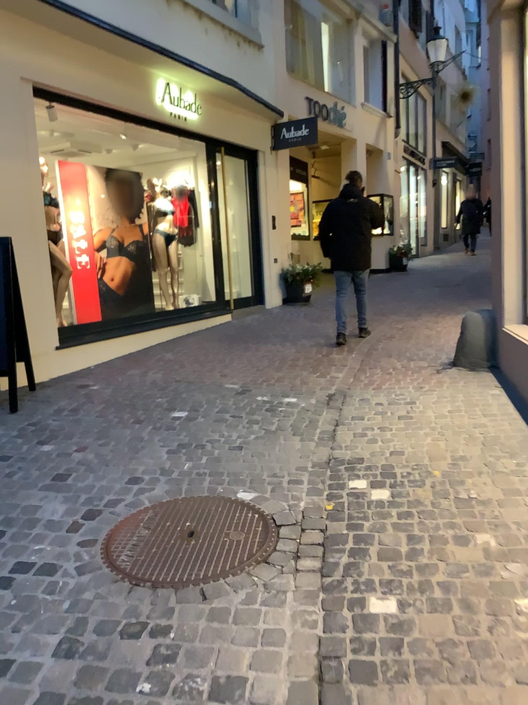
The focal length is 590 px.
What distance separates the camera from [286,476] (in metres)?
3.03

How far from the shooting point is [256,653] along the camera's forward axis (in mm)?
1776

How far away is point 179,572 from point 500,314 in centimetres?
340

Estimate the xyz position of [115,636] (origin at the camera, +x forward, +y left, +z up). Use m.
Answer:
(1.88, 0.47, -0.93)

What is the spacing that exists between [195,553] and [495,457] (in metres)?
1.64

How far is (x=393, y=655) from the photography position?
173cm

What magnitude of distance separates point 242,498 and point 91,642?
3.51 ft

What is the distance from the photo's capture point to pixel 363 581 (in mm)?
2107

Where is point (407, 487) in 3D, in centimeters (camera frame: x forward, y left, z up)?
(280, -69, -68)

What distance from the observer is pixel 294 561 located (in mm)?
2268

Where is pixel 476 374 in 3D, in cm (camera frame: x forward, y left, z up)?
(465, -168, -23)

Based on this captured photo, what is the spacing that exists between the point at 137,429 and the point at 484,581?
235cm

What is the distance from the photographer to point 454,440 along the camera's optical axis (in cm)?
332

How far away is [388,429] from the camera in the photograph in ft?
11.8

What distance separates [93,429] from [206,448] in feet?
2.75

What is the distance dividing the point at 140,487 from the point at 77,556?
63cm

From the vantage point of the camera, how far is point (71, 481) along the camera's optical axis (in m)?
3.03

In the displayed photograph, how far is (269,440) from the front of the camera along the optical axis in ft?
11.6
